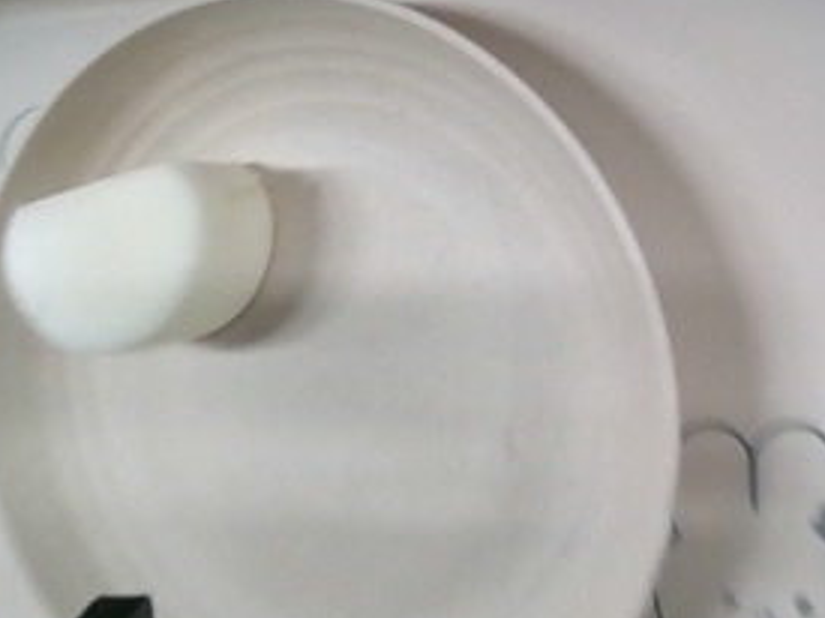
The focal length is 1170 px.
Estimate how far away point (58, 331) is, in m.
0.26
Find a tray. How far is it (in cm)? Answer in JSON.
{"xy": [772, 49], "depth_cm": 25.3}
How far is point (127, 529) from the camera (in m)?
0.32
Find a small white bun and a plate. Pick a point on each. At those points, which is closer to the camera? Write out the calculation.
Small white bun: at (154, 253), depth: about 25.8 cm
Plate: at (385, 493), depth: about 29.2 cm
Depths: 25.8 < 29.2
Closer to the camera: small white bun
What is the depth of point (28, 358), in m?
0.32
